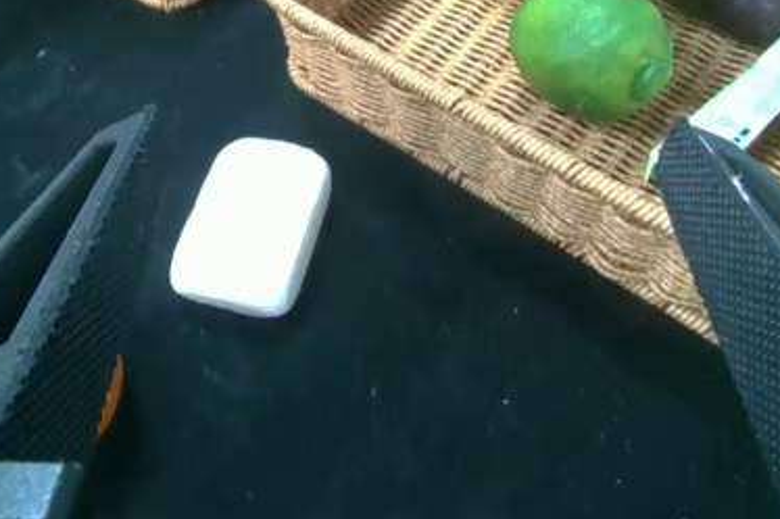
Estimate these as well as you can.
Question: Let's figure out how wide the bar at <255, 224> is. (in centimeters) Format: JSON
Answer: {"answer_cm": 6.2}

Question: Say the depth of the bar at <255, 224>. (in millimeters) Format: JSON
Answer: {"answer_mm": 322}

